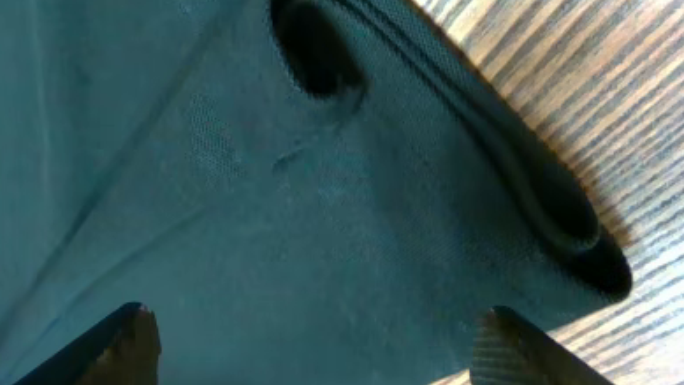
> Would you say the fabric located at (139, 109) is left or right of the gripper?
Left.
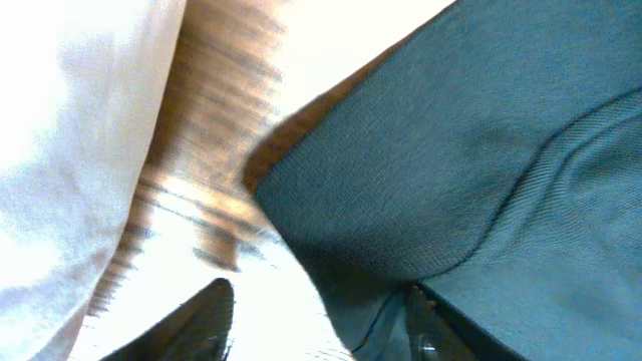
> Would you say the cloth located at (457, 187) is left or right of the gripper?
Right.
